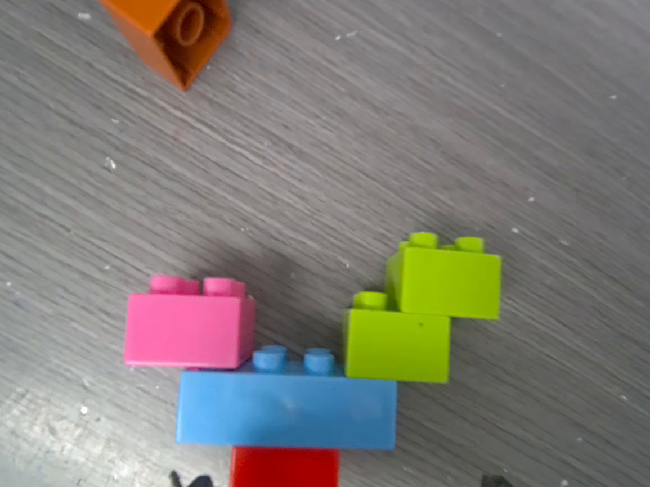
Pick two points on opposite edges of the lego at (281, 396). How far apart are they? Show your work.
True span ≈ 6.2 cm
Opposite edges: (179, 394), (395, 400)
Span in the image = sqrt((395 - 179)^2 + (400 - 394)^2) = 216 px
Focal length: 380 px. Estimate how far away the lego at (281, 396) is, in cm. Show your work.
Depth = focal length * true span / span in the image = 380 * 6.2 / 216 = 10.9 cm
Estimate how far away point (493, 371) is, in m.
0.146
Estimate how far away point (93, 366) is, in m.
0.134
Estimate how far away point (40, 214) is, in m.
0.135
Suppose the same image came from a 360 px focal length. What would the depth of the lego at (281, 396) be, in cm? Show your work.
Depth = focal length * true span / span in the image = 360 * 6.2 / 216 = 10.3 cm
